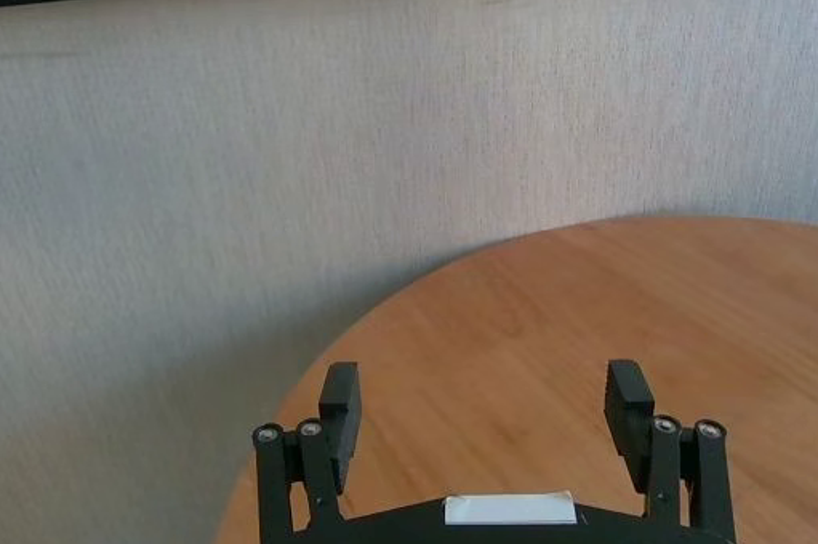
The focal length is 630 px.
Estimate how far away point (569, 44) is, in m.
0.494
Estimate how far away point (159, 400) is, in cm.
53.8
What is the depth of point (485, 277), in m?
0.506
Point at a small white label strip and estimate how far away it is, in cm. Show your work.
Location: (553, 508)
Opposite edges: (445, 508), (573, 508)
Size in pixels = 573 − 445 = 128 px
Actual size ≈ 2.2 cm
Distance from the camera = focal length × actual size ÷ size in pixels = 630 × 2.2 ÷ 128 = 10.8 cm
